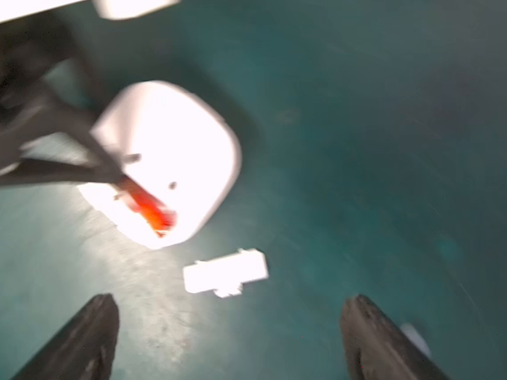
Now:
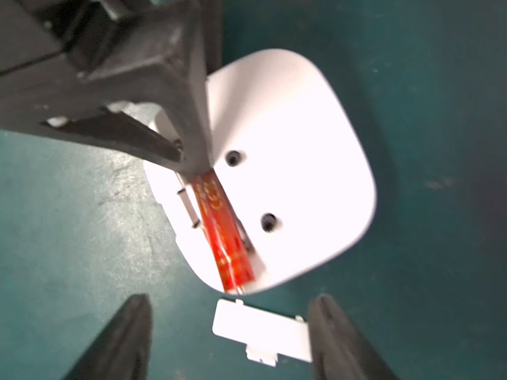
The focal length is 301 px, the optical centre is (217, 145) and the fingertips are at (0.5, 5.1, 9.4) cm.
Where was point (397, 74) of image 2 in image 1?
[231, 64]
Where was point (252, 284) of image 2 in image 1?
[174, 228]
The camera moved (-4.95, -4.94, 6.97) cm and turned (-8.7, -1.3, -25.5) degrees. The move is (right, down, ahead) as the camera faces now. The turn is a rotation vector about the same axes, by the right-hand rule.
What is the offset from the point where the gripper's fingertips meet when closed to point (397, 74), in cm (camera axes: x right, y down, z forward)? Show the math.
Match in image 1: (231, 64)
Lens distortion: small
With the camera's turn undone = (231, 64) rotated by (8.7, 1.3, 25.5) degrees = (284, 30)
Shift in x = 284 - 397 = -113 px
Pixels from centre = 284 - 217 = 67 px
Depth = (focal length * move right - pixels from centre * move ahead) / shift = (301 * (-4.95) - 67 * 6.97) / (-113) = (-1489.95 - 466.99) / (-113) = -1956.94 / (-113) = 17.3 cm
Right of the camera ~ 10.3 cm
Down from the camera ~ -3.8 cm
From the fingertips = (right, down, depth) - fingertips = (10.3, -3.8, 17.3) - (0.5, 5.1, 9.4) = (9.8, -8.9, 7.9) cm
Between the fingers? no
